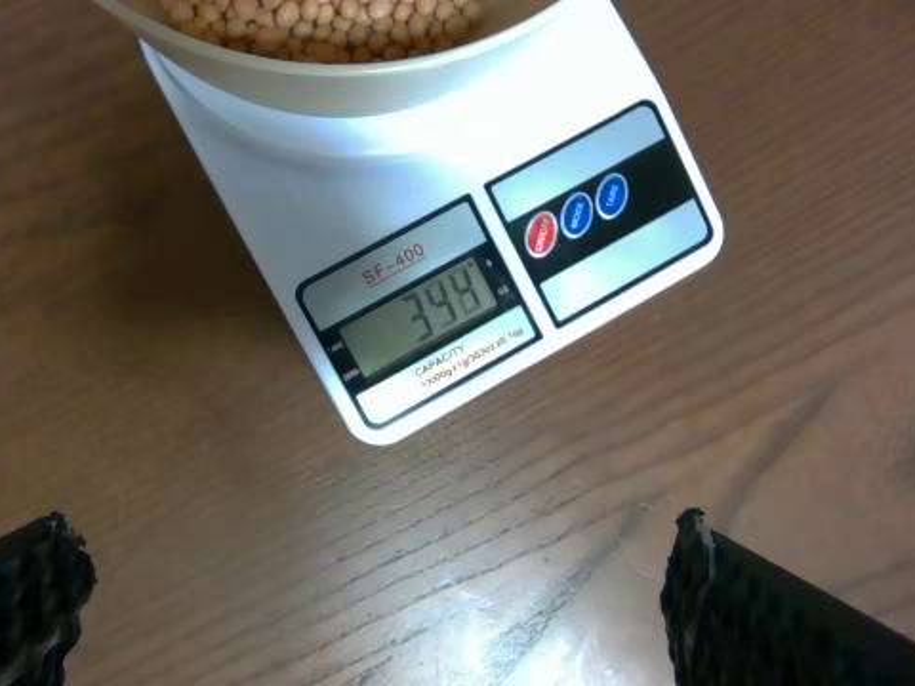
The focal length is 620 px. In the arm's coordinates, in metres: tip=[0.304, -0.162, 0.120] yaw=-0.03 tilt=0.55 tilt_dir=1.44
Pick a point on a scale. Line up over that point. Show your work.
Scale: pixel (628, 210)
Where the gripper would land: (356, 472)
Offset right in the picture ≈ 0.094 m
Offset up in the picture ≈ 0.094 m
Picture right, in the arm's axes = (cos(yaw), sin(yaw)) = (cos(-0.03), sin(-0.03)) = (1.000, -0.030)
Picture up, in the arm's axes = (-sin(yaw), cos(yaw)) = (0.030, 1.000)
Move = offset right · picture right + offset up · picture up = 0.094 · (1.000, -0.030) + 0.094 · (0.030, 1.000) = (0.097, 0.091) m
Goal = tip + move = (0.304, -0.162) + (0.097, 0.091) = (0.401, -0.071) m
Distance to move = √(0.097² + 0.091²) = 0.133 m
Lined up to begin with (within 0.02 m)? 0.133 ≥ 0.02, so no
